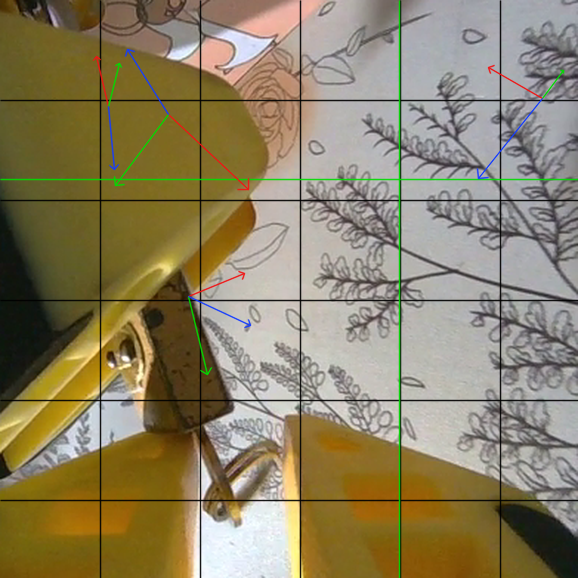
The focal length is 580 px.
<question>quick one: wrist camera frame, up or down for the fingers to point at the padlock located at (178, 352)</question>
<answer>up</answer>
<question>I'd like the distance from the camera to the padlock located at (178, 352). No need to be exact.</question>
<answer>7 centimeters</answer>
